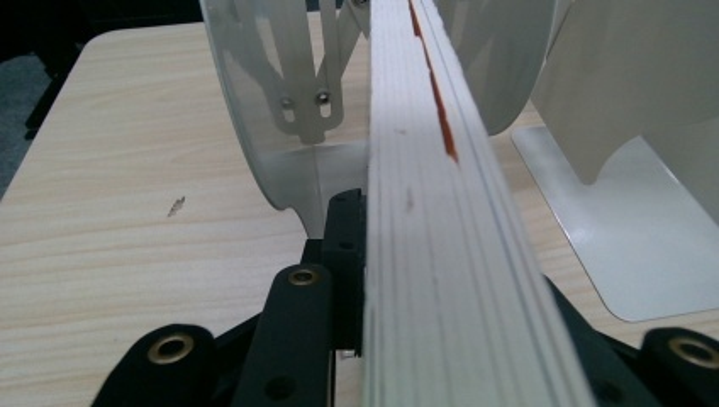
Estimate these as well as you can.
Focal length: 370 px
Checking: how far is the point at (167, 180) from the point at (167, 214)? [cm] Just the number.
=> 2.7
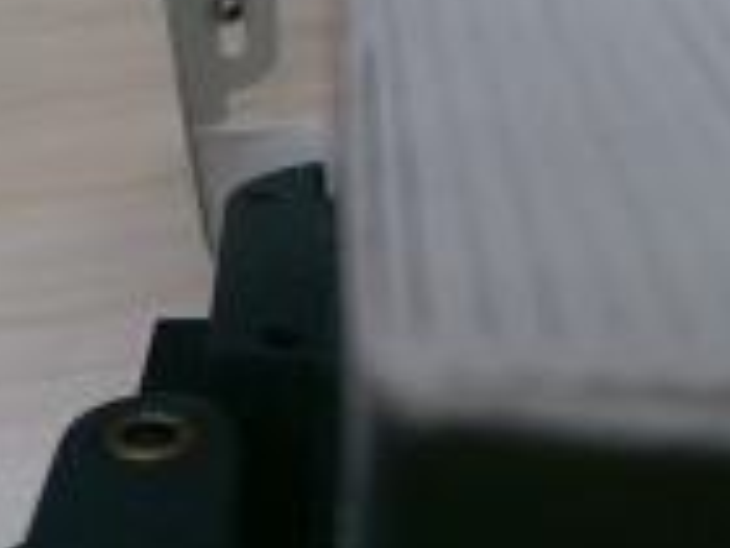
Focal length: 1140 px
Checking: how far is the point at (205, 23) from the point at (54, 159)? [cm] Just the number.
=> 5.9
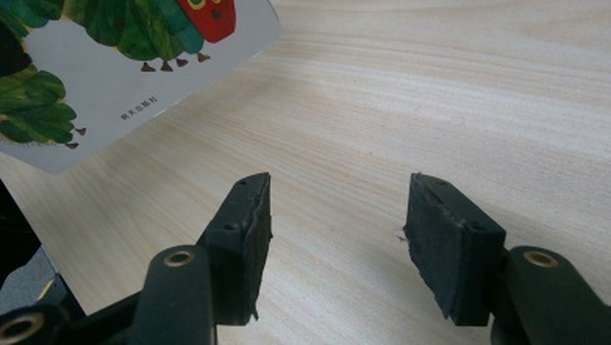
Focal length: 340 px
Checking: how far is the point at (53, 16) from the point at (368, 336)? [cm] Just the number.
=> 20.1
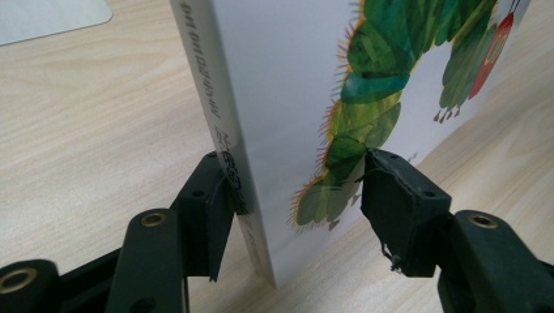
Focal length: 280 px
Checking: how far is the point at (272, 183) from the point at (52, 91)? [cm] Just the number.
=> 14.9
